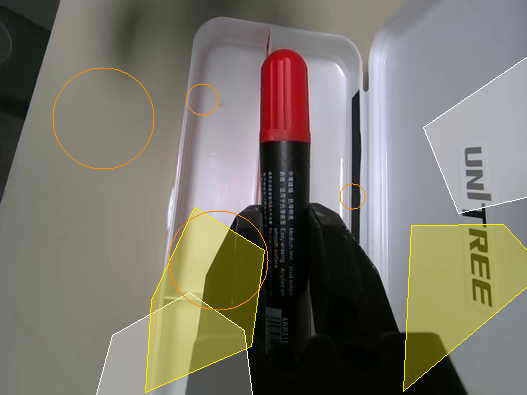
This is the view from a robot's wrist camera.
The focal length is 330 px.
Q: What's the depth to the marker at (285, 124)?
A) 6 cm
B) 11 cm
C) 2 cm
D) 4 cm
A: B)
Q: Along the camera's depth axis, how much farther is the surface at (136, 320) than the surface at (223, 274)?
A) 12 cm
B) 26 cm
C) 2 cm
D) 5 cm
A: D)
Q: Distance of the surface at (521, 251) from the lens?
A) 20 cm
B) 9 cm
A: B)
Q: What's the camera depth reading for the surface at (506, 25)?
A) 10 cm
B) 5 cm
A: A)
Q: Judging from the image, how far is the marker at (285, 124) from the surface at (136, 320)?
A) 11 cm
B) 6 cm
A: A)
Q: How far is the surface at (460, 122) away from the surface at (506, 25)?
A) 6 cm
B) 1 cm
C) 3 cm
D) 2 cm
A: C)
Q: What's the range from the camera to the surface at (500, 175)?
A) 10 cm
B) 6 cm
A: A)
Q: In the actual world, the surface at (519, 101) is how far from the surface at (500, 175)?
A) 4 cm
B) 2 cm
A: B)
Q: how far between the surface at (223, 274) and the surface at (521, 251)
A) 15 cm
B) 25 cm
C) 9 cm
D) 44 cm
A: C)
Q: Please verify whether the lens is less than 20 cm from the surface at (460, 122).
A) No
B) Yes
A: B)
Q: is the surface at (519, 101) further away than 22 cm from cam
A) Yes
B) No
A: B)
